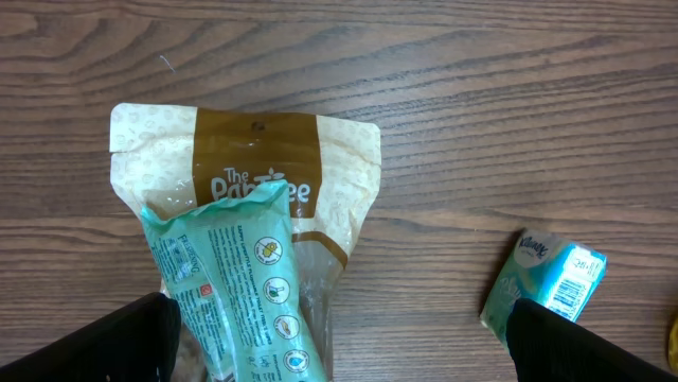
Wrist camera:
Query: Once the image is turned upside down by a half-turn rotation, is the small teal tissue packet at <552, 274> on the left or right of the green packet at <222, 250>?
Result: left
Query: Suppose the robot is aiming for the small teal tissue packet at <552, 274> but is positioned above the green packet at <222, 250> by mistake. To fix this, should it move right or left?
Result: right
